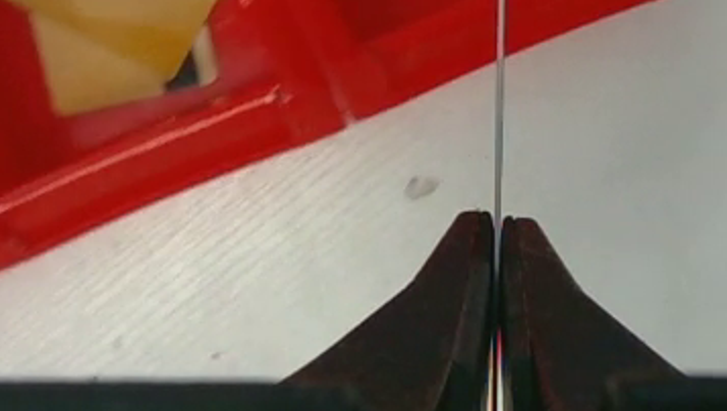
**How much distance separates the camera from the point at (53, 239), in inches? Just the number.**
11.3

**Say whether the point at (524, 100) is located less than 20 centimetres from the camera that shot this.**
nope

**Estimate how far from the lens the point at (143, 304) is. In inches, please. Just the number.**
12.9

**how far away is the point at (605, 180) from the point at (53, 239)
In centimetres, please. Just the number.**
18.1

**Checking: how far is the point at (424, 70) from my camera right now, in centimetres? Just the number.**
26.9

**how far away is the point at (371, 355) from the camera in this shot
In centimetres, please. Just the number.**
8.7

